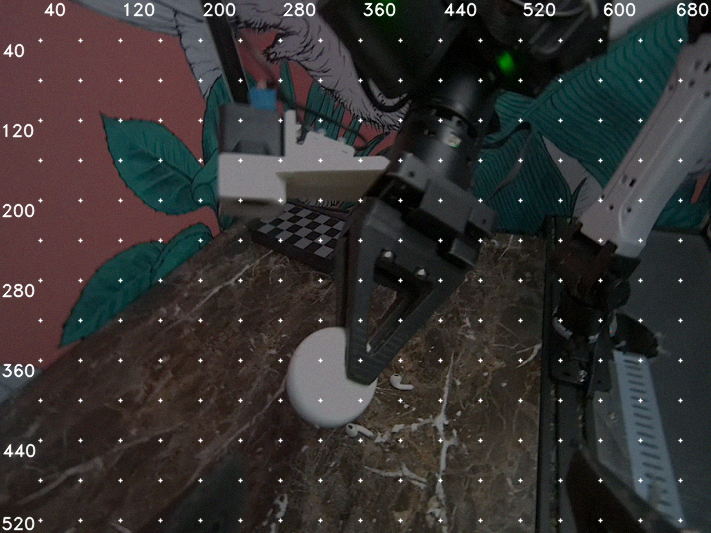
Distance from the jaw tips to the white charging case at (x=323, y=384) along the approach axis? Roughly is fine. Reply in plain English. Something like 3 inches.
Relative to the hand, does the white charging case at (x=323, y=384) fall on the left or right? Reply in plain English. The answer is left.
